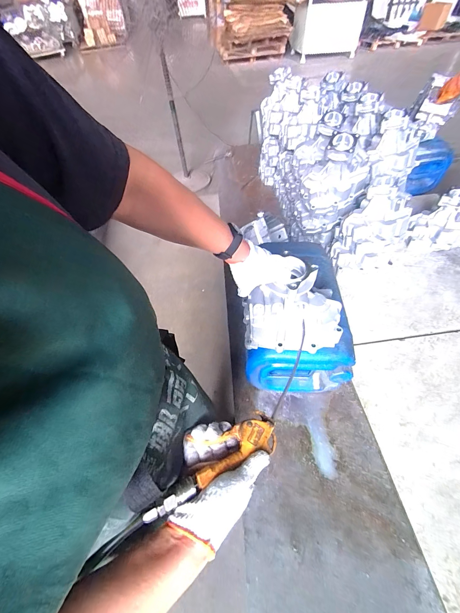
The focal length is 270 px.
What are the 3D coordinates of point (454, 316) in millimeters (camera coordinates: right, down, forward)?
(750, 33, 889)

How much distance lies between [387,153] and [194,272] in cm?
111.9

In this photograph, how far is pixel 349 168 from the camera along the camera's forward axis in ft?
3.034

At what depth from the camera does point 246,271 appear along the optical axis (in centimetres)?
50.9

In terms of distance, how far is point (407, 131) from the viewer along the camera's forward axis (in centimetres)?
95.8

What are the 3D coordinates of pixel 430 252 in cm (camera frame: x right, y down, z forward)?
(81.5, -21.9, 108.1)

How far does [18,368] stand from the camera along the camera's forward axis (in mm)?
139

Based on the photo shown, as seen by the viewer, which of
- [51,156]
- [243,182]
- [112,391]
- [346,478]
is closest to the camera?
[112,391]

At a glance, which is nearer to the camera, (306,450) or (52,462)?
(52,462)

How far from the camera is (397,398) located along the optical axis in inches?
29.36

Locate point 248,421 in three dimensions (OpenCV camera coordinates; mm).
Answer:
(27, 171, 396)

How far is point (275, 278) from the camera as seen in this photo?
535 millimetres

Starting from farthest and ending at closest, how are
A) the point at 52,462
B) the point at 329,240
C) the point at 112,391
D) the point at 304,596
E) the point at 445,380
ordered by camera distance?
the point at 329,240, the point at 445,380, the point at 304,596, the point at 112,391, the point at 52,462

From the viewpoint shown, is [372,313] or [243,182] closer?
[372,313]

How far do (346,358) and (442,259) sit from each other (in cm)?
76.8

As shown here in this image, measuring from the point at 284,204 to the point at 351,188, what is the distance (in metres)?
0.432

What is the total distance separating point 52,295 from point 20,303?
18 mm

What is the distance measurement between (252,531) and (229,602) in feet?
1.074

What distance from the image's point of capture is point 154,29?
1.975 m

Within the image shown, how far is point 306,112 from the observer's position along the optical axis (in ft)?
4.146

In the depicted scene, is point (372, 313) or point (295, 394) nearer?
point (295, 394)

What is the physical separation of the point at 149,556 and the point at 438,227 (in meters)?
1.341

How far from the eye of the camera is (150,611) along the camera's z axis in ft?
0.785
